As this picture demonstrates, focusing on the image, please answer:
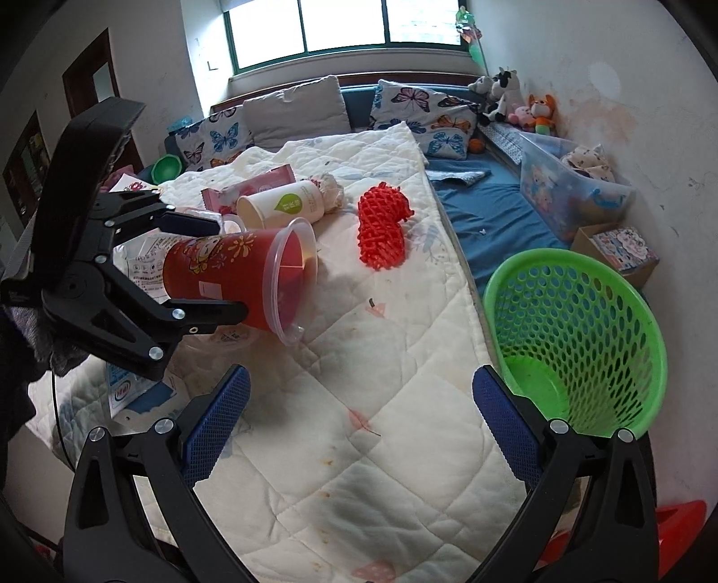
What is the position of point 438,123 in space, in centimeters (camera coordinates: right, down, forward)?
(41.4, -89.4, 126.3)

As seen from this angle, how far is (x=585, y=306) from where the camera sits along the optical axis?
12.57 inches

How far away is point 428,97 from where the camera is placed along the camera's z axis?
1228mm

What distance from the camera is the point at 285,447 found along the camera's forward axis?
156mm

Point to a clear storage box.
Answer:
[574,179]

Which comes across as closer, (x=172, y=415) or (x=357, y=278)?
(x=172, y=415)

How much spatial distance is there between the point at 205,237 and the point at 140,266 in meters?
0.114

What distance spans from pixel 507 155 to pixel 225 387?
1414 mm

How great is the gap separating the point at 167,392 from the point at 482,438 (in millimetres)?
221

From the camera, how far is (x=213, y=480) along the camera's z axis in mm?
136

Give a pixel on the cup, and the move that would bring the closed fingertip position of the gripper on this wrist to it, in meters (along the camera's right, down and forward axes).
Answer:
(233, 273), offset (-0.083, -0.047, 0.035)

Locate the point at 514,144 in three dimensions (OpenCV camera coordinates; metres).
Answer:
(0.707, -0.672, 1.007)

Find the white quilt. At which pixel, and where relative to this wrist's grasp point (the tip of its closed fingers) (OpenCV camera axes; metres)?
[386,448], offset (0.014, 0.064, 0.024)

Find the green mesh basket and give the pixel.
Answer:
(583, 291)

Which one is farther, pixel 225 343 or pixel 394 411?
pixel 225 343

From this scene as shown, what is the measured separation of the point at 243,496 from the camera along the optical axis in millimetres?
130

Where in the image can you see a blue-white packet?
(130,390)

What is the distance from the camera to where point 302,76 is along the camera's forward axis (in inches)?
67.93

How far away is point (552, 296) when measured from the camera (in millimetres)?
344

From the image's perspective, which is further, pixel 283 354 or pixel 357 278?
pixel 357 278

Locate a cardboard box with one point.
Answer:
[623, 246]

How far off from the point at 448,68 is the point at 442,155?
1.201m

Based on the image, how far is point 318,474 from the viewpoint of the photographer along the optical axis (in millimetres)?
143
